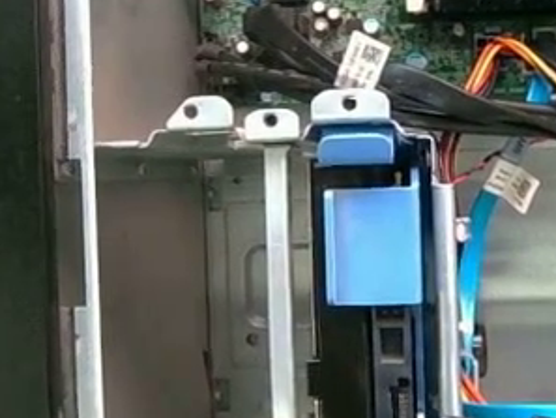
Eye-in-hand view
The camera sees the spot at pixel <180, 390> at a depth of 281 mm.
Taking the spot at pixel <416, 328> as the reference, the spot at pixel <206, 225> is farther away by 162 mm.
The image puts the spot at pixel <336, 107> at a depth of 163 mm.
